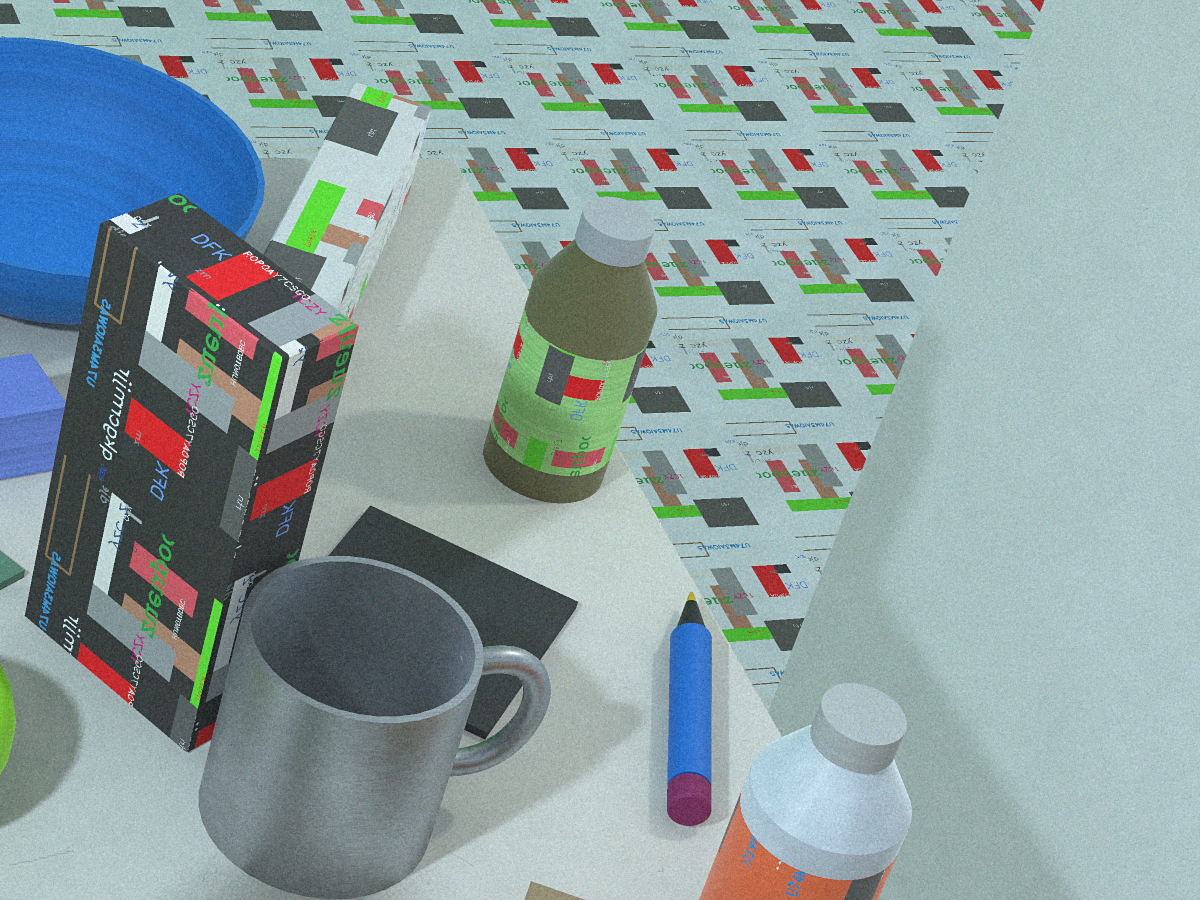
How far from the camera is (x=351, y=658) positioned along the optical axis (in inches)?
44.71

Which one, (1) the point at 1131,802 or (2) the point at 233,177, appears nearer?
(2) the point at 233,177

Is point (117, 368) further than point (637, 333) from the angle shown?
No

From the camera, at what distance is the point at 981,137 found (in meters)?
3.281

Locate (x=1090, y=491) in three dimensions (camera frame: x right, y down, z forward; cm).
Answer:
(24.5, 2.1, 156.6)

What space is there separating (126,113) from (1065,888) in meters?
0.619

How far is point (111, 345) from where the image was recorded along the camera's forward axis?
3.552 feet

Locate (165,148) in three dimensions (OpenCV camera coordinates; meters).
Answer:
(-0.192, -0.133, 1.386)

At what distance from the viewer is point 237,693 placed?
107.1 cm

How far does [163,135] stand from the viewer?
1387 millimetres

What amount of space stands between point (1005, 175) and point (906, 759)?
1.099 feet

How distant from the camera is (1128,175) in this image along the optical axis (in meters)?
1.527

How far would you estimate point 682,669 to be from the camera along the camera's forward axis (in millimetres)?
1219

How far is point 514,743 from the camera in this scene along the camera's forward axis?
3.723ft

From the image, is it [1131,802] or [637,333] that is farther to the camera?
[1131,802]

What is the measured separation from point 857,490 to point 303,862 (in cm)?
74.1

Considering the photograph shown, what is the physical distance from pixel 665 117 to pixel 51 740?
2.088 m

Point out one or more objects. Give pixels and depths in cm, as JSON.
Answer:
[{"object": "box", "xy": [182, 457], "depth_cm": 107.9}, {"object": "mug", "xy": [340, 770], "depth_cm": 105.8}]
